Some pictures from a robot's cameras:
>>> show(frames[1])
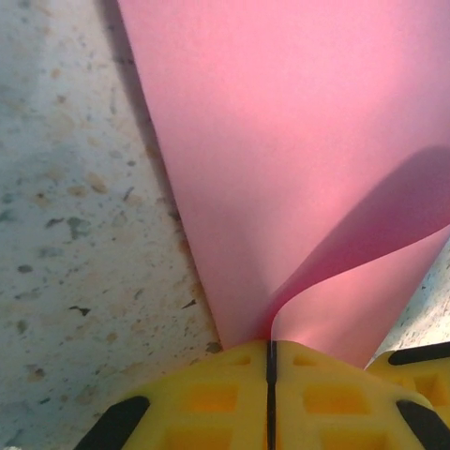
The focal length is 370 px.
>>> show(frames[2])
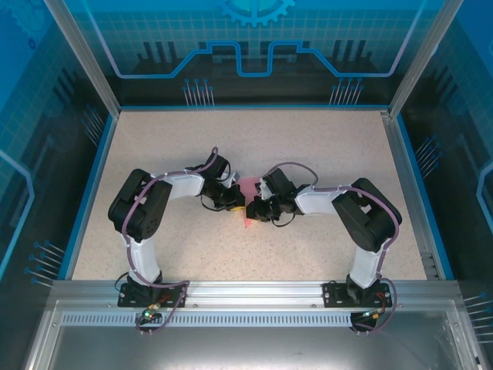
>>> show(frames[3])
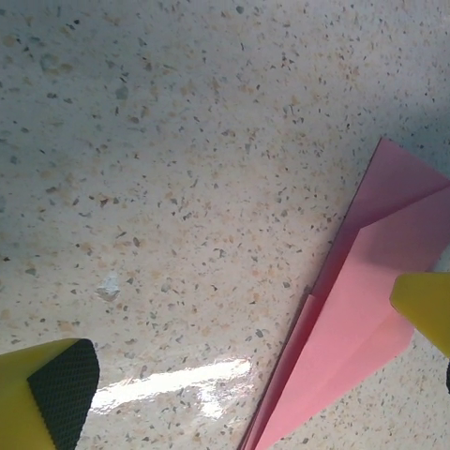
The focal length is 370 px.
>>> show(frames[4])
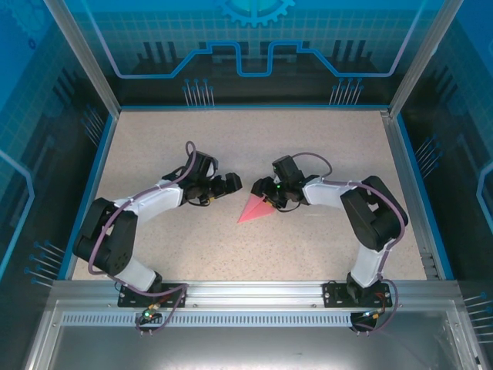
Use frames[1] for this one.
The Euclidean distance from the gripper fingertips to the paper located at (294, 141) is 54 millimeters.
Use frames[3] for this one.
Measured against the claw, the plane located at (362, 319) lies right.
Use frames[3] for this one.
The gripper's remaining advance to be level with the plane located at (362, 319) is 95 millimeters.
